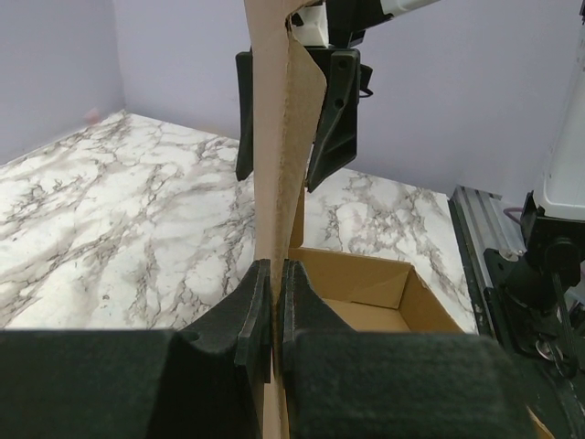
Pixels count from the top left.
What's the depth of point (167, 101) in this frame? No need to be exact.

Approximately 773 mm

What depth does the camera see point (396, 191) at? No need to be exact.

Approximately 689 mm

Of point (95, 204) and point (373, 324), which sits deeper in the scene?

Point (95, 204)

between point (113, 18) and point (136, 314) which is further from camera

Point (113, 18)

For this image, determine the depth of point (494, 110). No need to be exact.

Approximately 643 mm

